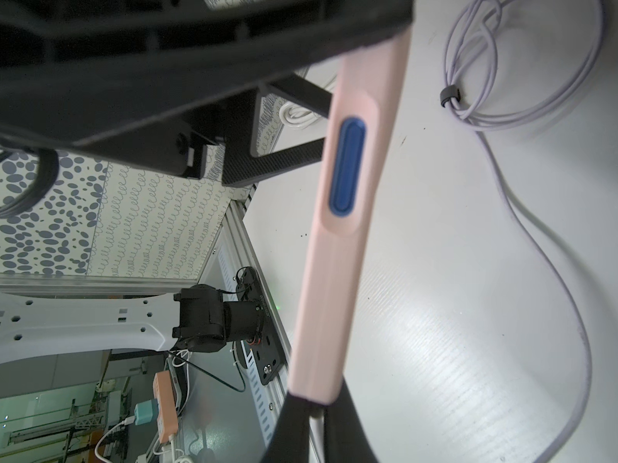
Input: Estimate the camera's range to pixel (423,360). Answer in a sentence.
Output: It's 9.7 in away.
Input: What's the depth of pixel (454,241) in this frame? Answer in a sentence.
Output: That's 9.3 in.
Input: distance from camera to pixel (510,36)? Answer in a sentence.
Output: It's roughly 8.8 in from the lens.
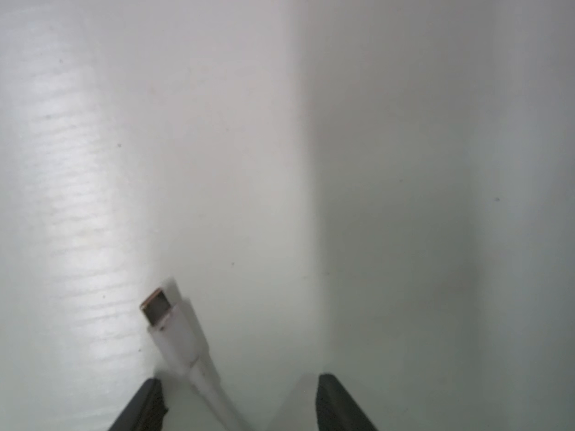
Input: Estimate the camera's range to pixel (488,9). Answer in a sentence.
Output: It's 3.9 in away.
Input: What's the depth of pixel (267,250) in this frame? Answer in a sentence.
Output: That's 3.6 in.
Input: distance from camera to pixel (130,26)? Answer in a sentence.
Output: It's roughly 2.9 in from the lens.
